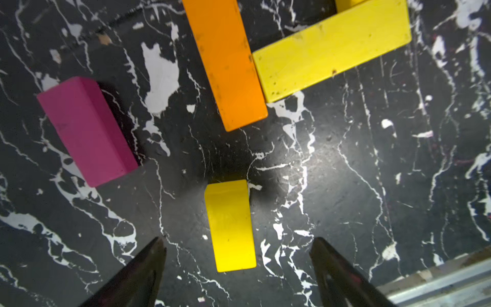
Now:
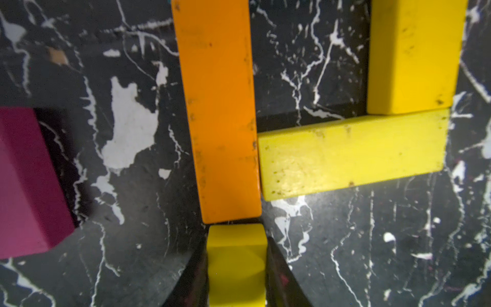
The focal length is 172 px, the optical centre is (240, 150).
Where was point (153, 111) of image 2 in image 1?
[173, 61]
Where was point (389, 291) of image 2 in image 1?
[399, 174]
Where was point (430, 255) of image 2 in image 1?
[431, 132]
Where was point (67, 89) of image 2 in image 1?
[115, 60]
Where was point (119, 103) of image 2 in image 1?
[149, 62]
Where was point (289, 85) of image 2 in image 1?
[269, 12]
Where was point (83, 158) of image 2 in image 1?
[133, 110]
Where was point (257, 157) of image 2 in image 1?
[254, 67]
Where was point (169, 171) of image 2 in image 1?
[194, 105]
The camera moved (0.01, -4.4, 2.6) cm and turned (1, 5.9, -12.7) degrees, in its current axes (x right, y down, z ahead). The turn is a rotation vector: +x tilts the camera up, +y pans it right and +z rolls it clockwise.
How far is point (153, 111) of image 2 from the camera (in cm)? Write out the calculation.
Same point in image 1: (173, 61)
Lens distortion: small, but non-square pixels can throw off triangulation
Depth: about 8.2 cm
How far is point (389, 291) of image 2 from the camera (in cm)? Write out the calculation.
Same point in image 1: (399, 174)
Lens distortion: small, but non-square pixels can throw off triangulation
Depth: about 11.5 cm
